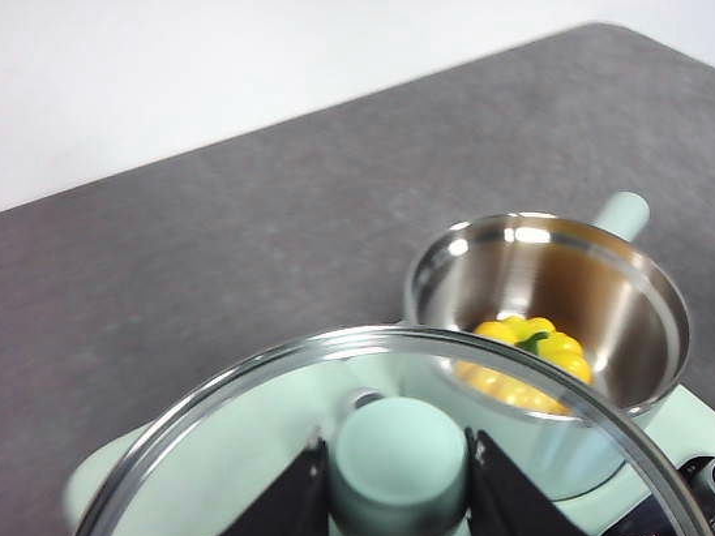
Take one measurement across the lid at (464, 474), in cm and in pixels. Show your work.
Real size ~ 15.8 cm
Opposite edges: (108, 474), (677, 474)
Apparent size = 677 - 108 = 569 px
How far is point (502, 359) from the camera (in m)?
0.20
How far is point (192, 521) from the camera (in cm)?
17.5
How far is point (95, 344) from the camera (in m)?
0.47
